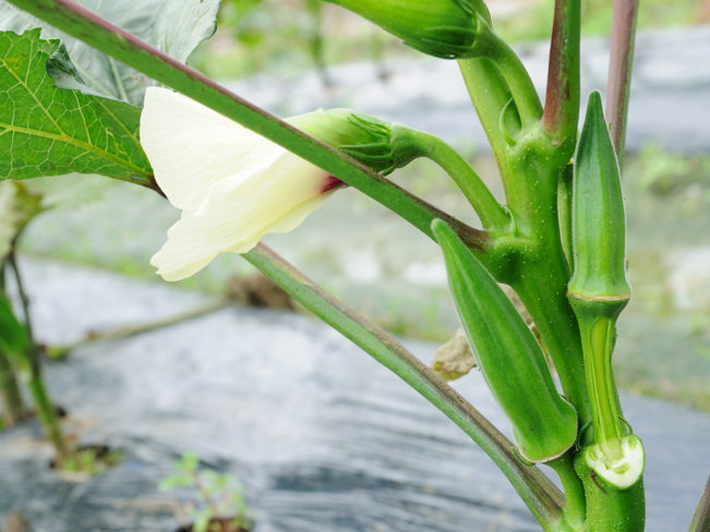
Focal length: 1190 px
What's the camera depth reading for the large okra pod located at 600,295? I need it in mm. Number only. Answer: 378
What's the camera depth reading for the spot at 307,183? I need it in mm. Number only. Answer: 372
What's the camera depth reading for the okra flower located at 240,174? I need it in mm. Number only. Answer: 363
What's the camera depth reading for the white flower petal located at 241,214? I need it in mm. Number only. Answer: 366
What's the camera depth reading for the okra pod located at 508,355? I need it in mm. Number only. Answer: 386
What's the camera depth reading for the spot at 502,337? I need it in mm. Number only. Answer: 384
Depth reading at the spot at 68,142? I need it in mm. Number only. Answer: 428
